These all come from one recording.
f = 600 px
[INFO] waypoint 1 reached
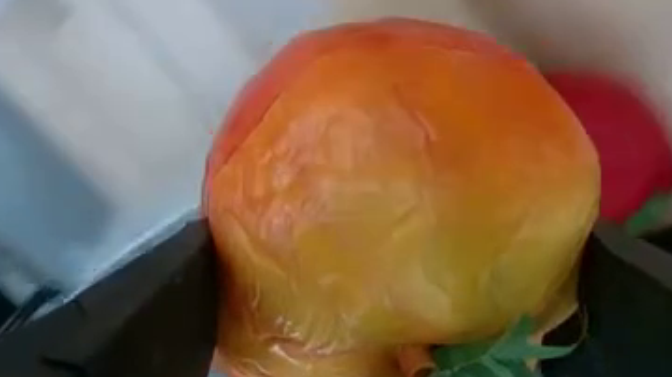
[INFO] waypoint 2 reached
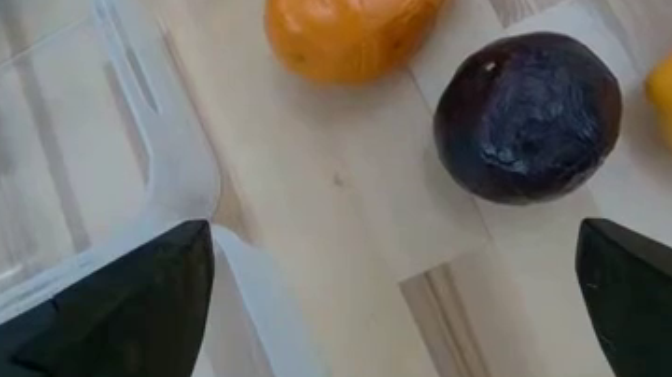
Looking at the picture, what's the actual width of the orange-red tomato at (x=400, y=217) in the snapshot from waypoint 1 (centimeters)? Just about 6.2 centimeters.
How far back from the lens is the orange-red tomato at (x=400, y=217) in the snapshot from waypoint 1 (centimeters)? The camera is 8.7 centimeters from the orange-red tomato at (x=400, y=217) in the snapshot from waypoint 1.
